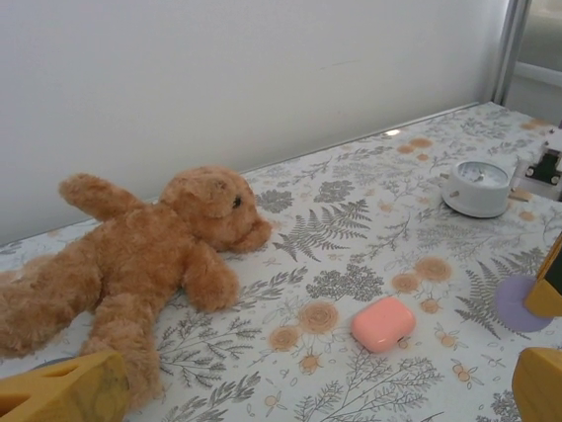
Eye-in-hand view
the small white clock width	7.9 cm
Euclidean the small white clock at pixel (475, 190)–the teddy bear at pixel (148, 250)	39.6 cm
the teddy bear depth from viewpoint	39.2 cm
